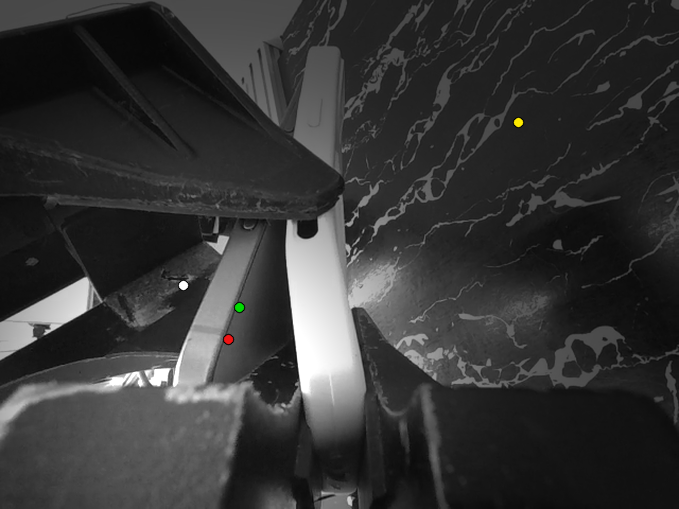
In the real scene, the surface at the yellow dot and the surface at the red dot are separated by 9.9 inches, point to point.
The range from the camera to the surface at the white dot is 6.8 inches.
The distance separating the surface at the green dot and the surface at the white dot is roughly 3.8 inches.
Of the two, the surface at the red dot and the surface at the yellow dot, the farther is the surface at the yellow dot.
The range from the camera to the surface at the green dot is 3.5 inches.
